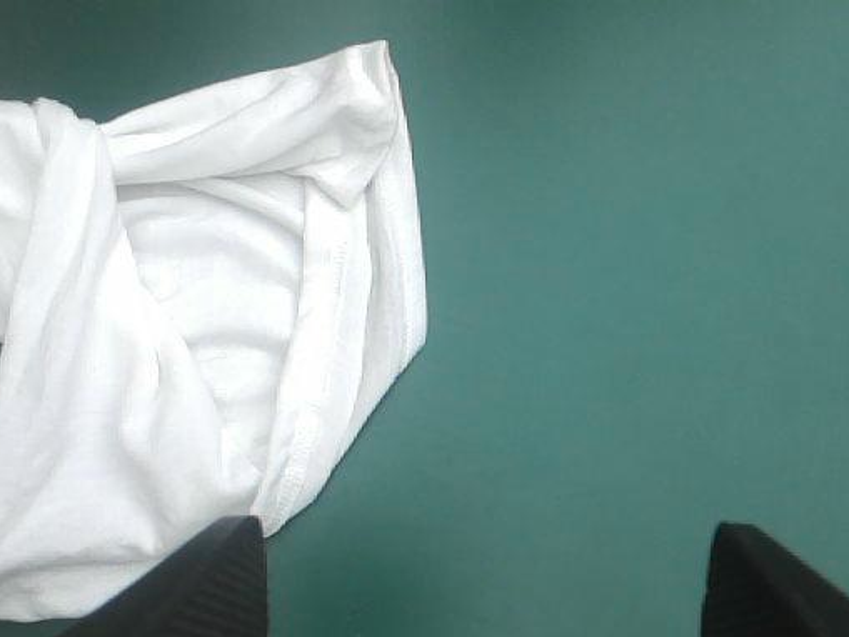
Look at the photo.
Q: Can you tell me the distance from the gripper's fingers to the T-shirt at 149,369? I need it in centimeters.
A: 26.7 cm.
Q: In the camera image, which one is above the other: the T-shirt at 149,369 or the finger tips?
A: The T-shirt at 149,369.
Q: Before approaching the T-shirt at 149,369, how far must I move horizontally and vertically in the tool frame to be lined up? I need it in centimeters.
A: Left: 14.0 cm and down: 5.3 cm.
